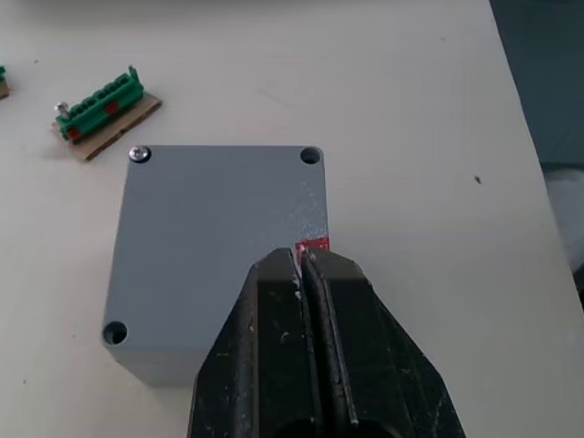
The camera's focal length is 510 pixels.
(1) What's the range from the camera to the lid near (219, 237) (centimetres)?
Solution: around 16.6 cm
(2) How far does the spot at pixel (216, 272) lie from the point of view of this shot (centimetres)?
Solution: around 16.0 cm
(3) What is the depth value of the spot at pixel (272, 105) (centimetres)?
Solution: around 26.8 cm
(4) Quick one: depth of the spot at pixel (126, 347) (centimetres)?
Solution: around 14.9 cm
(5) Compute the depth of the spot at pixel (36, 136) in camera coordinates. Report lengths in centimetres.
Solution: around 25.4 cm
(6) Where along the depth axis is the spot at pixel (193, 90), counting from the camera (centimetres)?
Solution: around 27.1 cm
(7) Out of the spot at pixel (325, 92) and the spot at pixel (240, 172), which is closer in?
Solution: the spot at pixel (240, 172)
